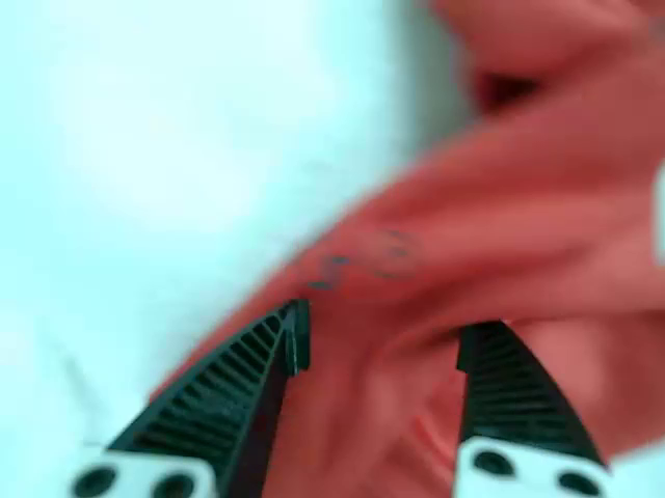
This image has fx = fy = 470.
What is the depth value of the surface at x=16, y=359, in centimetres? Roughly is fine.
around 16 cm

Can you measure the surface at x=16, y=359 to the surface at x=107, y=259, in centimetres? Roughly is fine.
around 5 cm

The surface at x=67, y=232 is how far from the camera, in centimetres? Roughly is fine.
around 15 cm

I'd like the distance from the camera to the surface at x=221, y=429. Answer in centimetres. Roughly is fine.
around 9 cm

Note to self: check how much farther the surface at x=107, y=259 is from the camera than the surface at x=540, y=453. Answer in centimetres. Roughly is fine.
around 7 cm

From this vantage point, how far off is the surface at x=268, y=360, in centimetres? Roughly is fine.
around 11 cm

depth of the surface at x=155, y=286
Answer in centimetres. Roughly is fine.
around 15 cm

